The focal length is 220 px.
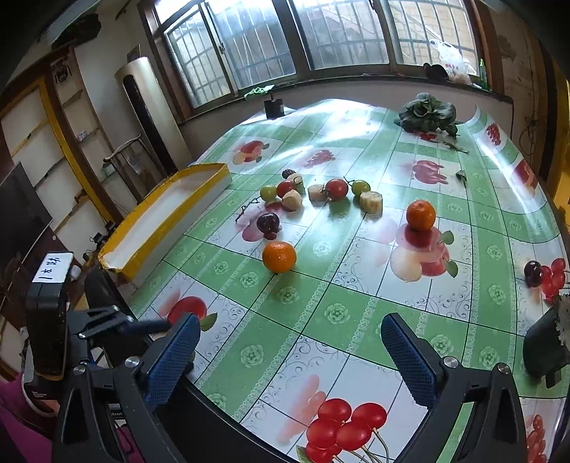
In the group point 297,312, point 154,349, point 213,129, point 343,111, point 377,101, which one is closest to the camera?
point 154,349

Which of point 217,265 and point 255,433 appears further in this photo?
point 217,265

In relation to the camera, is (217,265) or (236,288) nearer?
(236,288)

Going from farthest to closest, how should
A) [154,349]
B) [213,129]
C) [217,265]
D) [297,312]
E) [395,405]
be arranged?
[213,129]
[217,265]
[297,312]
[395,405]
[154,349]

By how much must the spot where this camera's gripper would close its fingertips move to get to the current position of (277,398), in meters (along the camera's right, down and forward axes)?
(-0.009, 0.078, 0.017)

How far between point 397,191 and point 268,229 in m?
0.192

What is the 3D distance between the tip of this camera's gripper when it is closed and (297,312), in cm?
7.1

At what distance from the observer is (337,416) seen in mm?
125

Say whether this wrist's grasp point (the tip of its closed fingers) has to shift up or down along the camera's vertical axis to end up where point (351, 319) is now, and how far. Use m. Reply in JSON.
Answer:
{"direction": "down", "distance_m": 0.021}

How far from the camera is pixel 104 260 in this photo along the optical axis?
1.130 feet

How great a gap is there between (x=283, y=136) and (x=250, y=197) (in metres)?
0.239

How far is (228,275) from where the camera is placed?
25.4 centimetres

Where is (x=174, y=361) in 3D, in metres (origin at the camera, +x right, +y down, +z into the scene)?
(-0.048, 0.047, 0.077)

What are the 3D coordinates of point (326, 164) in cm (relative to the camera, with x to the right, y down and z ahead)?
(7.4, -16.5, 38.3)

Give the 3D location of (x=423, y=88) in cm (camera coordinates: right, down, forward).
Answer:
(77.3, -93.4, 79.7)

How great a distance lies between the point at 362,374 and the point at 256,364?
3.50 inches

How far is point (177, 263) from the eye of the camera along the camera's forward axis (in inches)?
11.77

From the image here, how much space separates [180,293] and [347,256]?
20.6 centimetres

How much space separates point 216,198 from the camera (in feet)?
1.319

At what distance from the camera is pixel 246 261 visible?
0.262 meters

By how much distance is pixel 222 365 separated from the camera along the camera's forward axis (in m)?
0.176

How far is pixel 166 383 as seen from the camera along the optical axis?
68mm

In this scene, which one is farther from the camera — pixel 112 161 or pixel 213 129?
pixel 213 129

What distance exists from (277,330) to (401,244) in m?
0.157

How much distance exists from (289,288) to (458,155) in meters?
0.433

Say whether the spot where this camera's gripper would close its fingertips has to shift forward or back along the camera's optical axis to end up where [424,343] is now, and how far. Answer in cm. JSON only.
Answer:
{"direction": "back", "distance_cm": 5.4}

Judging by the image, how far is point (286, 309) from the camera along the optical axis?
202 millimetres
